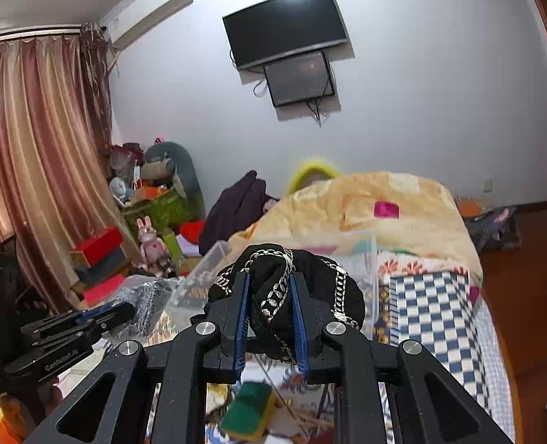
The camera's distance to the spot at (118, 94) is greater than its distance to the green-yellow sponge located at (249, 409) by 1596 millimetres.
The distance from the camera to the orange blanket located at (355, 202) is 810 millimetres.
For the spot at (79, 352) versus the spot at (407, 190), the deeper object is the spot at (407, 190).
